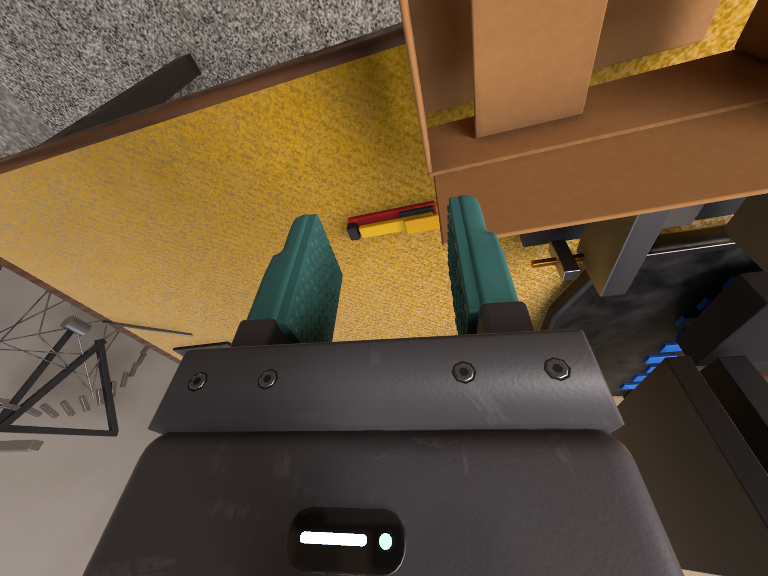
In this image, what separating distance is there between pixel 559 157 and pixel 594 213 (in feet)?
0.200

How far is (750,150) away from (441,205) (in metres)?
0.168

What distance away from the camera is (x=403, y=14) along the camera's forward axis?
159mm

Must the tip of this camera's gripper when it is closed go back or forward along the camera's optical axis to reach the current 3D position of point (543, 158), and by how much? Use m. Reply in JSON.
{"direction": "forward", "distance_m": 0.078}

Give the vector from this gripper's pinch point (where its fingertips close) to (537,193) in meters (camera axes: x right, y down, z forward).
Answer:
(0.094, -0.039, 0.058)

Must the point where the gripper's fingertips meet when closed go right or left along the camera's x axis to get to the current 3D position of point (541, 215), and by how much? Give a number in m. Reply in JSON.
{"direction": "right", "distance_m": 0.090}

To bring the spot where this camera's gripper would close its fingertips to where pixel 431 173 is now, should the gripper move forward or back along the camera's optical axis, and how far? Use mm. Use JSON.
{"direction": "forward", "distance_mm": 100}

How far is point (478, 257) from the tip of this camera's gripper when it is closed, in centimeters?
5.0

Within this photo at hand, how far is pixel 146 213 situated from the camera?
1.392 ft

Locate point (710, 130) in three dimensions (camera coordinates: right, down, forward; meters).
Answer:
(0.198, -0.096, 0.183)

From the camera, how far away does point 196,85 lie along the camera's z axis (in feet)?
3.069

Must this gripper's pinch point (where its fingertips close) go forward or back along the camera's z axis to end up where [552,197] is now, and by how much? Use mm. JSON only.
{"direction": "forward", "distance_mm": 53}

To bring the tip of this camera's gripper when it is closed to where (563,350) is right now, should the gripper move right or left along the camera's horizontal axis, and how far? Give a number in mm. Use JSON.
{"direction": "right", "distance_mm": 34}

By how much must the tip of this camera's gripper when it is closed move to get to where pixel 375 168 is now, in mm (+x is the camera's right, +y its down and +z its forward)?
(-12, -123, 231)

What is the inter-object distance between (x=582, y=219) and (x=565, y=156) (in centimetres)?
6.5

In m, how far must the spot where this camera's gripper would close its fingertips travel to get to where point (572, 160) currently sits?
0.155

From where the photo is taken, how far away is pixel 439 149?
9.78 inches

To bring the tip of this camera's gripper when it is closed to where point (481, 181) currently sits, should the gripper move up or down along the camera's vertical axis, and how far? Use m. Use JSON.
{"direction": "up", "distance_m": 0.054}

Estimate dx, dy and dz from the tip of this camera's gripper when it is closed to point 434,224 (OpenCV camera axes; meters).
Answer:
(0.063, -0.061, 0.256)

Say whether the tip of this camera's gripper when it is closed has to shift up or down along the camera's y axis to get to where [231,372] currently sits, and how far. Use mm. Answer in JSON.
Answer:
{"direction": "down", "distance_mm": 40}
